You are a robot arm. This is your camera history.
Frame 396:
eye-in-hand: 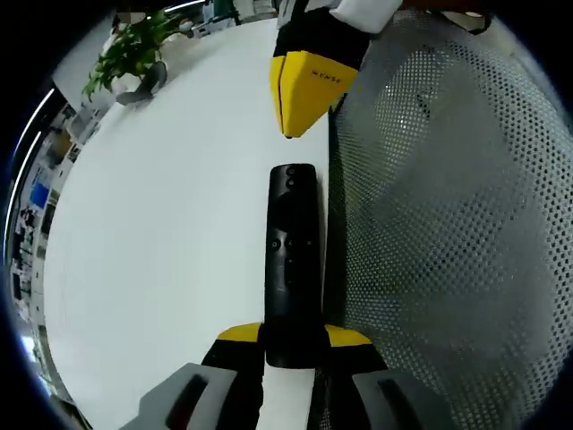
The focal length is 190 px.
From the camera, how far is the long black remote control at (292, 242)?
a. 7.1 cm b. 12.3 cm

b.

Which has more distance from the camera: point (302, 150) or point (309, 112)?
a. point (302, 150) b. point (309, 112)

a.

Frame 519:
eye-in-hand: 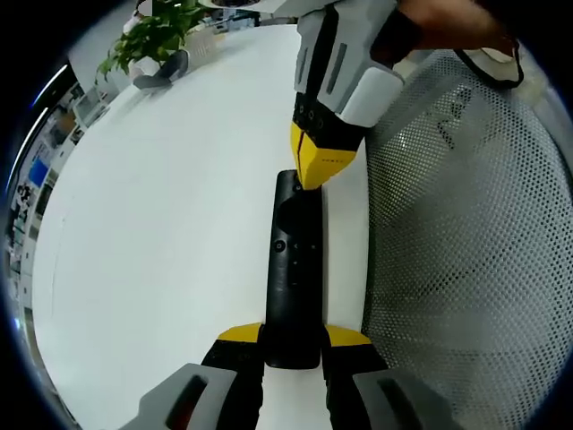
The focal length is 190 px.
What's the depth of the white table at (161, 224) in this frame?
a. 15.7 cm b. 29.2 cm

a.

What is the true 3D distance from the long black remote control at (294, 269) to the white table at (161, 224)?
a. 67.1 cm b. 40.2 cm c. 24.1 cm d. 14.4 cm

d.

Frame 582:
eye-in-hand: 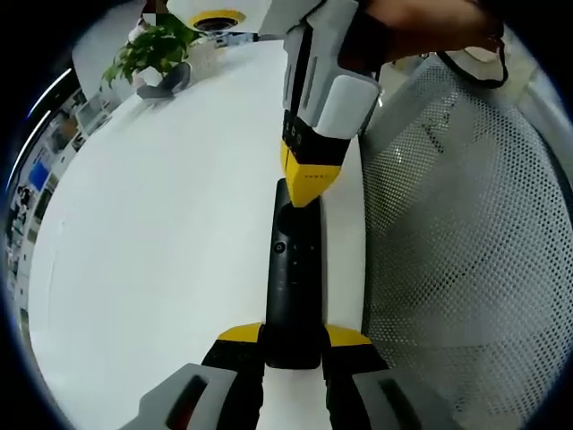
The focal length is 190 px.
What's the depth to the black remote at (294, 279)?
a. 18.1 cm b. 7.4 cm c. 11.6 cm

c.

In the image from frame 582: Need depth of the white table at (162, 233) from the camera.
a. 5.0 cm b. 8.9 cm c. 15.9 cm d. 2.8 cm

c.

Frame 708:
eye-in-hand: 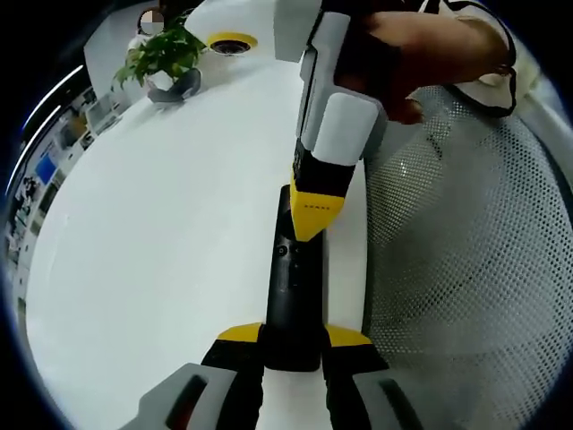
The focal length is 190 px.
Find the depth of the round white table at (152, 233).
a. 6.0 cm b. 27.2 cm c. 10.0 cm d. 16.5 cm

d.

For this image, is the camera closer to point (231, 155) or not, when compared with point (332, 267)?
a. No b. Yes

a.

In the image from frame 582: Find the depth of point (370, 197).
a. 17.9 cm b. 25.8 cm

a.

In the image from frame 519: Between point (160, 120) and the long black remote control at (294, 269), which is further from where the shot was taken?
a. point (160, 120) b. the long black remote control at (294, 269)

a.

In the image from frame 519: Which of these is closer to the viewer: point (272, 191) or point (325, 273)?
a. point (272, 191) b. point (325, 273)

b.

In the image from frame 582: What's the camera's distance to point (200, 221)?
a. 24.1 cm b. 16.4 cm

b.

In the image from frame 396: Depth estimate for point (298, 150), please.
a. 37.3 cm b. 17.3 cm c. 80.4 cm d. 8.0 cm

b.

